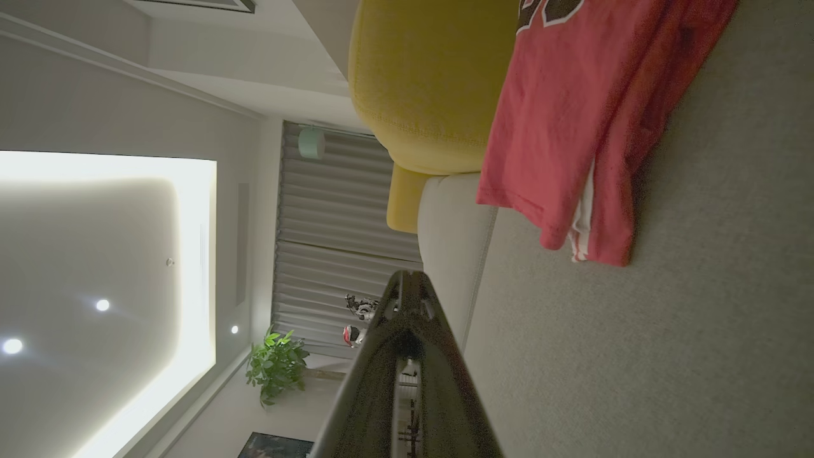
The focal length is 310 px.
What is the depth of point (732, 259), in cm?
13.3
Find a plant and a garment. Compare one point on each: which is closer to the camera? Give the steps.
Plant: at (275, 366), depth ≈ 340.6 cm
Garment: at (608, 56), depth ≈ 16.7 cm
Depths: 16.7 < 340.6
Closer: garment
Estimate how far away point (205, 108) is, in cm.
271.2
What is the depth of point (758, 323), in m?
0.12
